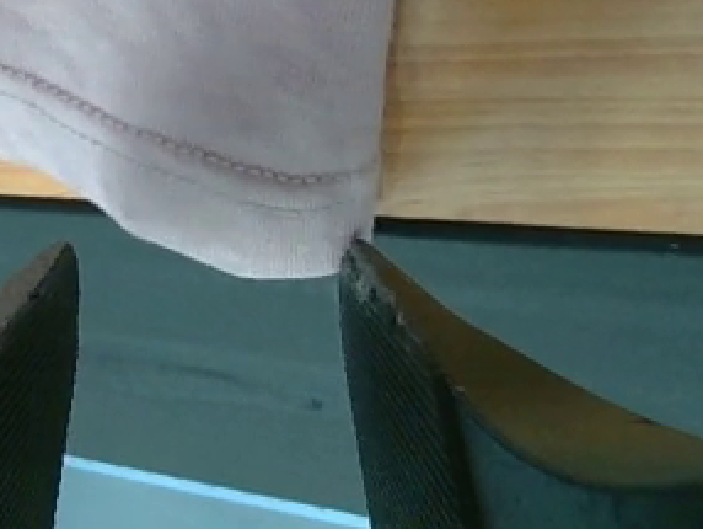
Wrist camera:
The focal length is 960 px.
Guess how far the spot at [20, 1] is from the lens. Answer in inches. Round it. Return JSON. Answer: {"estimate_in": 5}
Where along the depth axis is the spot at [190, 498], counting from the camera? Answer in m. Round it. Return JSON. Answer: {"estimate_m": 0.28}
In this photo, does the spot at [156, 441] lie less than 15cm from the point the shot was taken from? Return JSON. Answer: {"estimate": false}
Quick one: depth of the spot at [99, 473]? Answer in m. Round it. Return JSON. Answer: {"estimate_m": 0.29}
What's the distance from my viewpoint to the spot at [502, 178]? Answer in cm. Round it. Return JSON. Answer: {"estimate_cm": 14}
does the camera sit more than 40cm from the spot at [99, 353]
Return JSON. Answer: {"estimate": false}
